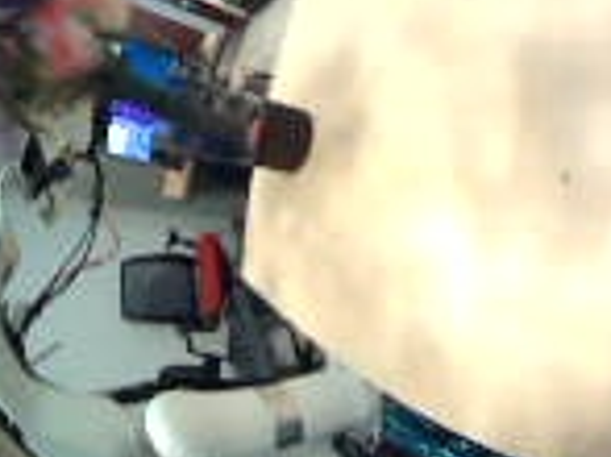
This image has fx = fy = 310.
<question>How far is point (450, 421) from where the picture was taken?
Options: 30.1 cm | 60.5 cm</question>
<answer>30.1 cm</answer>
<question>Estimate the distance between the camera and point (475, 363).
Options: 13.0 cm | 6.2 cm | 27.3 cm</question>
<answer>27.3 cm</answer>
<question>How far apart are point (363, 31) and point (467, 226) in real space, point to point?
Options: 5.5 cm | 10.3 cm | 19.3 cm | 36.2 cm</question>
<answer>36.2 cm</answer>
